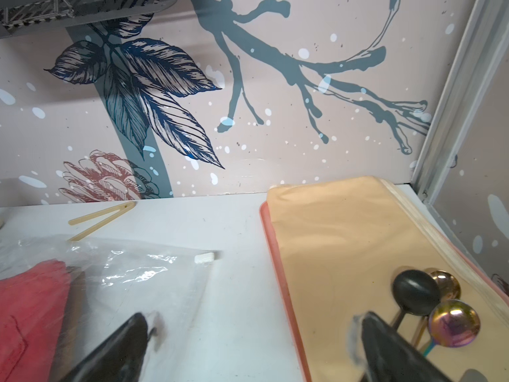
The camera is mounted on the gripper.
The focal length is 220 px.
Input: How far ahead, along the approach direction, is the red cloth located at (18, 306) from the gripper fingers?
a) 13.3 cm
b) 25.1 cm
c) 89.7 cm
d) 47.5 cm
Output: a
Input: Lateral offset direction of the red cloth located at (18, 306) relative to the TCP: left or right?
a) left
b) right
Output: a
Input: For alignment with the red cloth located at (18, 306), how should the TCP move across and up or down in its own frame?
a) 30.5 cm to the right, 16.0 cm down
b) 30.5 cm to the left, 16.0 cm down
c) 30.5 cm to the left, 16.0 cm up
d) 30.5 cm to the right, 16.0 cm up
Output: b
